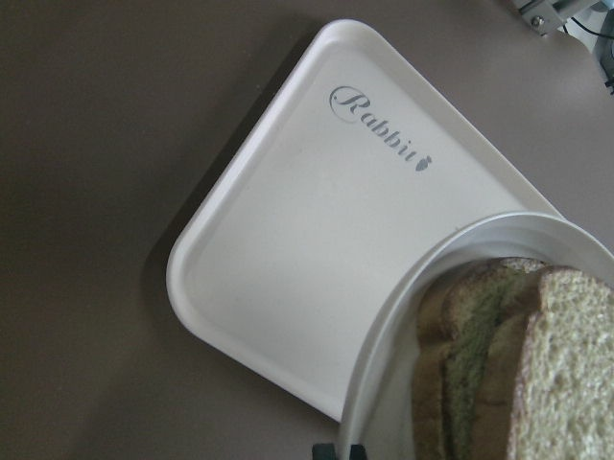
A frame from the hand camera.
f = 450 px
### What's nearer the camera in this picture, the surface at <320, 172> or the surface at <508, 154>?
The surface at <320, 172>

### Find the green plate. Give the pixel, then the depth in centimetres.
I'd need a view that shows the green plate, and this one doesn't.

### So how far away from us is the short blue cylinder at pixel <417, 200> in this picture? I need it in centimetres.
I don't see the short blue cylinder anywhere in the frame.

### Locate the plate and estimate the distance from the camera (centimetres).
<384, 363>, 18.4 cm

